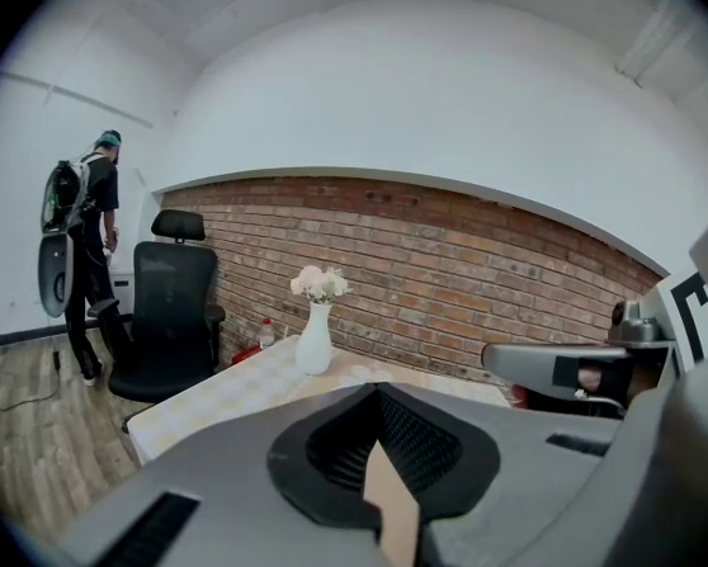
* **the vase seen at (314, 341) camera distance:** 50.0 cm.
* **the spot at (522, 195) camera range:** 47.7 cm.
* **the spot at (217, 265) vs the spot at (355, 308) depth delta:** 30.3 cm.
